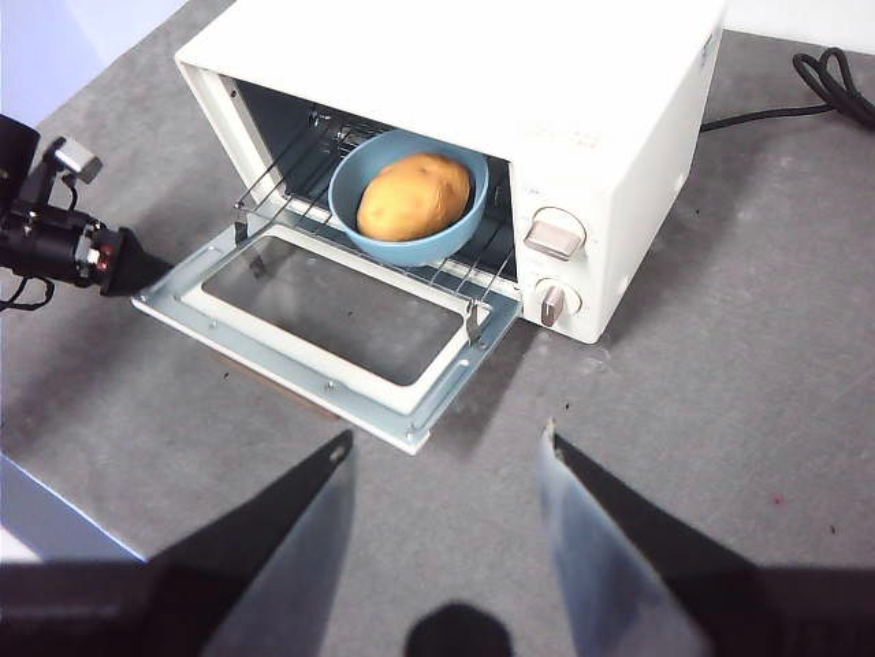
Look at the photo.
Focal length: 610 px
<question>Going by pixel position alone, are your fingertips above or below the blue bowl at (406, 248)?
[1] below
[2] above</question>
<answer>1</answer>
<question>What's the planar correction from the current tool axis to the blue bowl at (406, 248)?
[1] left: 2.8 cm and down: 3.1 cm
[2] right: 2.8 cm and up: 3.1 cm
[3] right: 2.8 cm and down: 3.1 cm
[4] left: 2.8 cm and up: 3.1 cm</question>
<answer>1</answer>
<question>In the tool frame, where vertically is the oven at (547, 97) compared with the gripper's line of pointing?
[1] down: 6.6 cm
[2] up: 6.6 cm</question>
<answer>2</answer>
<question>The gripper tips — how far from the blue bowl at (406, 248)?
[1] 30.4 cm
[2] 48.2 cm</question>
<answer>1</answer>
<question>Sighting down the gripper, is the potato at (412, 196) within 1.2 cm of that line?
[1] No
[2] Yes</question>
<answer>1</answer>
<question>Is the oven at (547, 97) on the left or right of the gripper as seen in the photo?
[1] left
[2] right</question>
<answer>2</answer>
